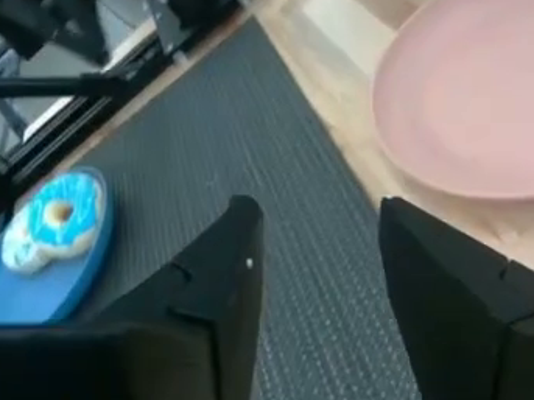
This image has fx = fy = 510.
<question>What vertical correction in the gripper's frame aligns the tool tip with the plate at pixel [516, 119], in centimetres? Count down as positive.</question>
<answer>+4.5</answer>
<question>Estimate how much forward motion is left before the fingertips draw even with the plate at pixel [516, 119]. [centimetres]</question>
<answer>19.5</answer>
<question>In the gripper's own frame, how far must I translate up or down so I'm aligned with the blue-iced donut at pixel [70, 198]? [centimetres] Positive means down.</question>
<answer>+18.3</answer>
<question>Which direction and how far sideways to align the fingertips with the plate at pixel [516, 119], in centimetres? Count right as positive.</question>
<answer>+13.7</answer>
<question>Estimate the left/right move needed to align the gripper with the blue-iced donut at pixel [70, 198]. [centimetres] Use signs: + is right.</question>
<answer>-21.3</answer>
